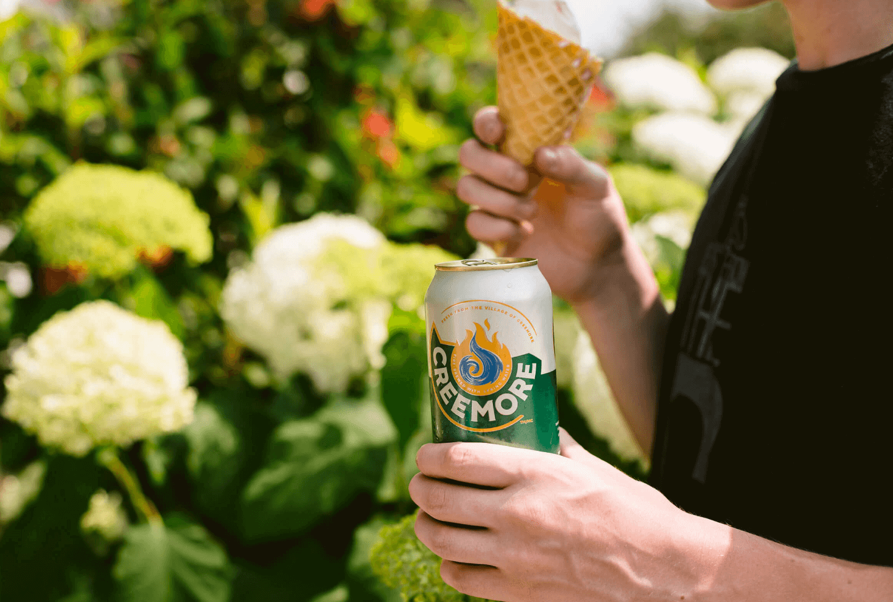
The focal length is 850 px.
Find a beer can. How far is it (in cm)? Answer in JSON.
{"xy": [491, 355], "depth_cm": 42.9}
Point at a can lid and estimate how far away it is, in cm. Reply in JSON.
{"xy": [487, 264], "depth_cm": 44.6}
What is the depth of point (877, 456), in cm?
44.0
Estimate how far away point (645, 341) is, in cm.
65.6
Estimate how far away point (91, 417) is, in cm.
63.8
